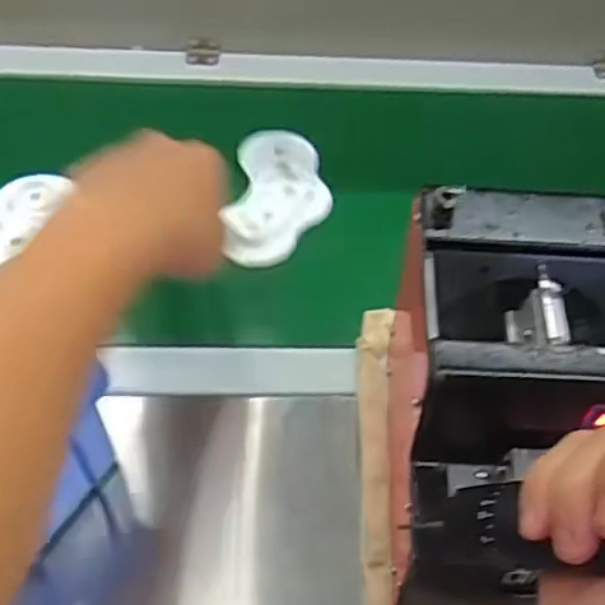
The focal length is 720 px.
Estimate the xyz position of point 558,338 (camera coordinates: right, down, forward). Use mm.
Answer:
(118, 17, 328)

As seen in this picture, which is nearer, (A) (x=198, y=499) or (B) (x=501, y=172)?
(A) (x=198, y=499)

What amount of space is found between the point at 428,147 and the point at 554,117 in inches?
6.60

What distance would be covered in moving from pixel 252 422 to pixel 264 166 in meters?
0.207

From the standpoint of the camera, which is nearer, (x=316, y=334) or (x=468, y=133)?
(x=316, y=334)

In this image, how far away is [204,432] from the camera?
0.580 meters

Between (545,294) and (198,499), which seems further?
(198,499)

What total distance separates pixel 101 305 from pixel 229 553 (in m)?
0.312

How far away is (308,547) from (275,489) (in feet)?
0.177

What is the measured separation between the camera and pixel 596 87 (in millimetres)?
736

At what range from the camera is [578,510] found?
21.7 centimetres

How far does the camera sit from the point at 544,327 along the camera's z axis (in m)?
0.336

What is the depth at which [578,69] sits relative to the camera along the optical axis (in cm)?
73.4

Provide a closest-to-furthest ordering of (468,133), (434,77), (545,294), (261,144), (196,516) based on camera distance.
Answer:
(545,294), (196,516), (261,144), (434,77), (468,133)

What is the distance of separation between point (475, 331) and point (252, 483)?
0.804 feet

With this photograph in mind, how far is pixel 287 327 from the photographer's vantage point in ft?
2.029

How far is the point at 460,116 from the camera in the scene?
80.5 cm

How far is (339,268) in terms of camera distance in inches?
24.14

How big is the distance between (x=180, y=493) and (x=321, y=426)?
127 millimetres

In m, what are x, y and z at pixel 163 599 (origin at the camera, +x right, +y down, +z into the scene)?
(-0.105, 0.223, 0.517)

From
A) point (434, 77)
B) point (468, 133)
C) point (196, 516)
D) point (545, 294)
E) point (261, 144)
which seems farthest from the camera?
point (468, 133)

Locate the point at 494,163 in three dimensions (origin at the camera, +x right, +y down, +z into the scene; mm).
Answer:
(217, -148, 844)

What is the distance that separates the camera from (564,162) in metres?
0.884
